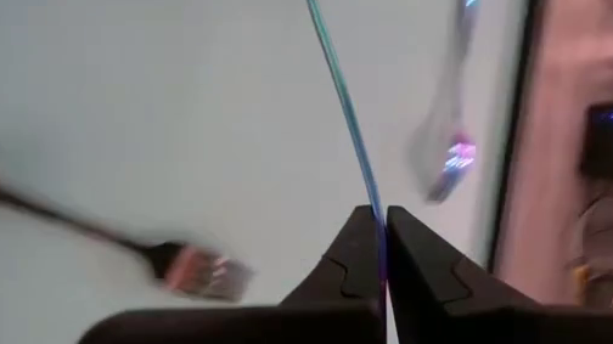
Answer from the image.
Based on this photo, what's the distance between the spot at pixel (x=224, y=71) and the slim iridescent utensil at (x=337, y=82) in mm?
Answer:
About 80 millimeters.
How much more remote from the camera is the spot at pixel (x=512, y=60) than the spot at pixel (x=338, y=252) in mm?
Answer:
About 318 millimeters.
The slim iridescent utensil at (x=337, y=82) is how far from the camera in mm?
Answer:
About 276 millimeters.
